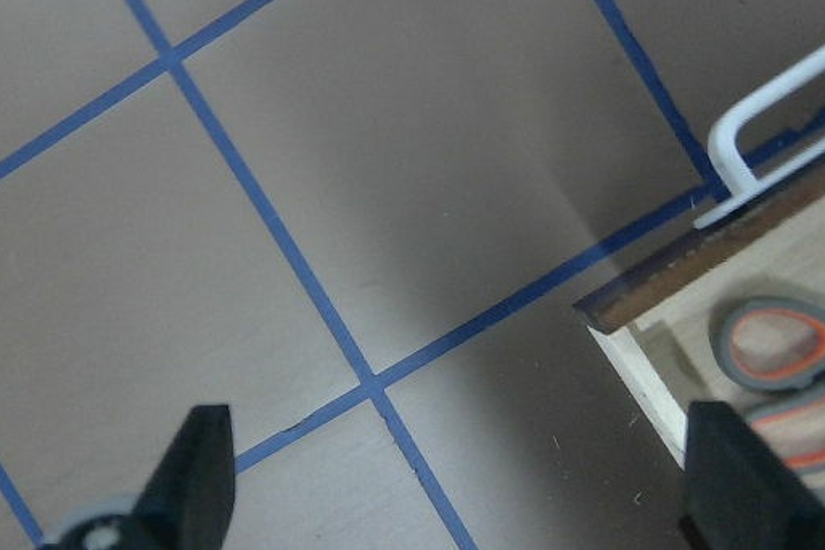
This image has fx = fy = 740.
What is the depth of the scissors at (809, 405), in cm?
41.9
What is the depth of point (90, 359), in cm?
47.1
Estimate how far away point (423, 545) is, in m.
0.452
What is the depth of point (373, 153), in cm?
46.4
